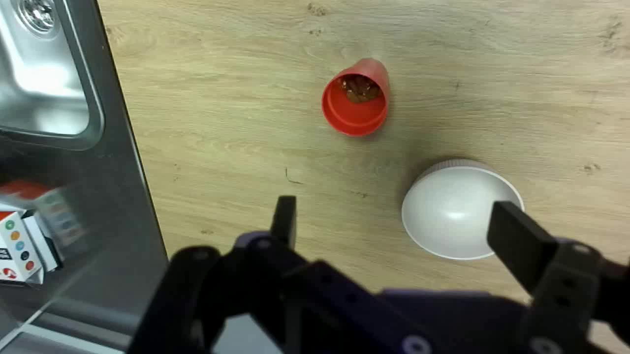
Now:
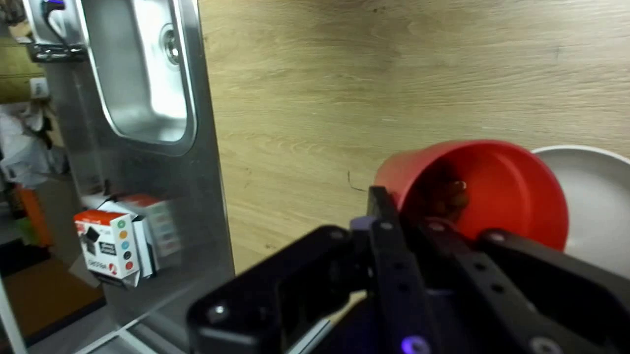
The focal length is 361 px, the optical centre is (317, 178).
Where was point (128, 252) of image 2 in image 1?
[25, 253]
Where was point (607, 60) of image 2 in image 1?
[488, 96]
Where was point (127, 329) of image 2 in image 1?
[31, 323]
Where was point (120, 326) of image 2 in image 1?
[22, 322]
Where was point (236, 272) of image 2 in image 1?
[168, 256]
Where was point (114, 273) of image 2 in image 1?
[13, 277]
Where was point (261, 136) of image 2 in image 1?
[190, 135]
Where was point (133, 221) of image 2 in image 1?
[22, 218]
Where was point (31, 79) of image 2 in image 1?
out of view
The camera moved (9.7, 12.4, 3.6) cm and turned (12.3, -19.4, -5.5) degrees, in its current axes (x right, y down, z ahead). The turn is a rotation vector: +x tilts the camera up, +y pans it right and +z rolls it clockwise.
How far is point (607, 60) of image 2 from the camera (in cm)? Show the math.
Match in image 1: (488, 96)
Lens distortion: small
Without the rotation = (488, 96) rotated by (-12.3, 19.4, 5.5) degrees = (673, 192)
Disparity in y = 192 - 60 = 132 px
Pixels from centre = 192 - 178 = 14 px
Depth = (focal length × move down - pixels from centre × move ahead) / disparity = (361 × 12.4 - 14 × 3.6) / 132 = (4476.4 - 50.4) / 132 = 4426 / 132 = 33.5 cm
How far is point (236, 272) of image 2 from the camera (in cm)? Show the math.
Match in image 1: (168, 256)
Lens distortion: small
Without the rotation = (168, 256) rotated by (-12.3, 19.4, 5.5) degrees = (283, 324)
Disparity in y = 324 - 272 = 52 px
Pixels from centre = 324 - 178 = 146 px
Depth = (focal length × move down - pixels from centre × move ahead) / disparity = (361 × 12.4 - 146 × 3.6) / 52 = (4476.4 - 525.6) / 52 = 3950.8 / 52 = 76.0 cm
